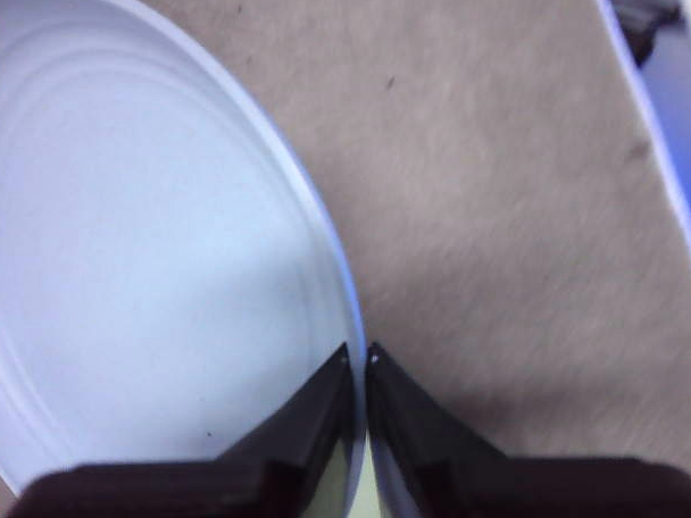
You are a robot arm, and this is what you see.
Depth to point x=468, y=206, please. Somewhere near 30 centimeters.
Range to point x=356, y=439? Its depth is about 12 centimeters.
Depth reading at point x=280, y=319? It's roughly 15 centimeters from the lens.
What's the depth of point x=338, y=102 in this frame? That's 37 centimeters.
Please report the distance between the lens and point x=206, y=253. Around 15 centimeters.
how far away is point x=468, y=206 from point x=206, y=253 Approximately 19 centimeters.
